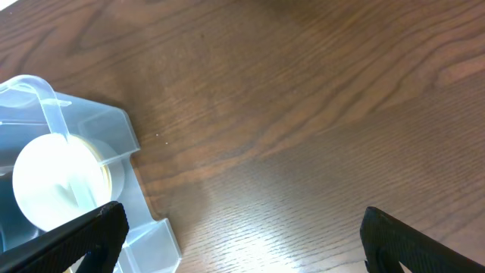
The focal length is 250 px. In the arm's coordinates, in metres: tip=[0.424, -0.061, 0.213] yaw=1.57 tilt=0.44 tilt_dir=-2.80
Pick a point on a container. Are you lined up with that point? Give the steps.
Container: pixel (38, 117)
Going straight down, the gripper lands at: (267, 159)
Gap right in the picture ~ -0.331 m
Gap up in the picture ~ 0.055 m
Picture right, in the arm's axes = (cos(yaw), sin(yaw)) = (cos(1.57), sin(1.57)) = (0.001, 1.000)
Picture up, in the arm's axes = (-sin(yaw), cos(yaw)) = (-1.000, 0.001)
Move = gap right * picture right + gap up * picture up = -0.331 * (0.001, 1.000) + 0.055 * (-1.000, 0.001) = (-0.055, -0.331) m
Target = tip + move = (0.424, -0.061) + (-0.055, -0.331) = (0.369, -0.392) m
Length of the move = sqrt((-0.055)**2 + (-0.331)**2) = 0.336 m
Lined up (within 0.02 m)? 0.336 >= 0.02, so no
